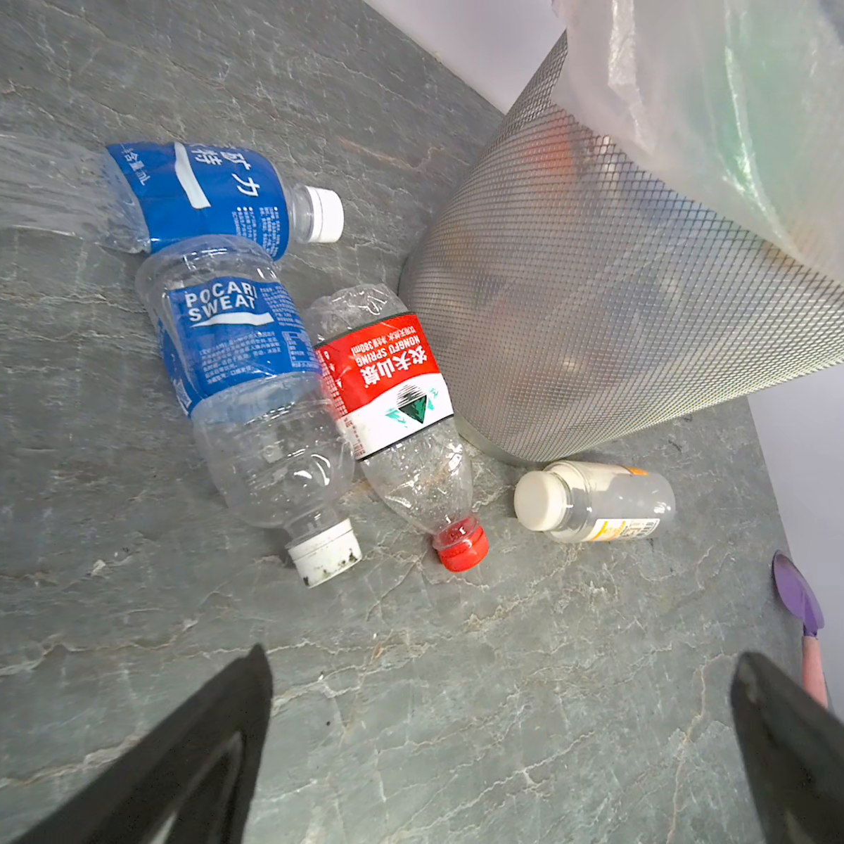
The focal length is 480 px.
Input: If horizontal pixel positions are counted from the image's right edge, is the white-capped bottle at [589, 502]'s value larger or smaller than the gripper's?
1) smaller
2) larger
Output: 1
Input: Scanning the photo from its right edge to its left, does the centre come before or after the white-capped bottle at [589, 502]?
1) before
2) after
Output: 2
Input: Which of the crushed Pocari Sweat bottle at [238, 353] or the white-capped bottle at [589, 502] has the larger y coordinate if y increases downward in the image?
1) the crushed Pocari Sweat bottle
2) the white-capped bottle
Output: 2
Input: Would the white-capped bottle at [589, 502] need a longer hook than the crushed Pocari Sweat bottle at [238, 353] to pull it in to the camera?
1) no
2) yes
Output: 2
